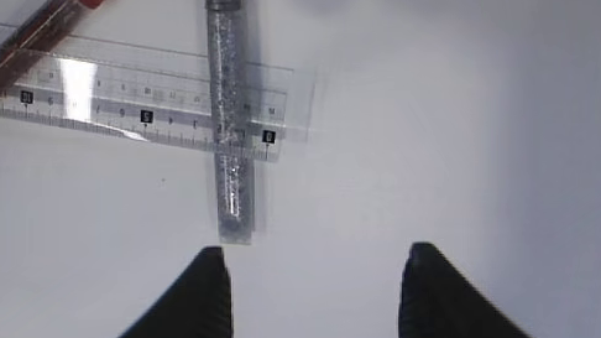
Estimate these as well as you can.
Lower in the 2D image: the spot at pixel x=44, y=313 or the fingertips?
The spot at pixel x=44, y=313 is lower in the 2D image.

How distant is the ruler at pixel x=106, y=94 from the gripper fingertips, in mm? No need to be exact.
Close to 153 millimeters.

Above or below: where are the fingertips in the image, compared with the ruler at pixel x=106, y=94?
In the image, the fingertips are below the ruler at pixel x=106, y=94.

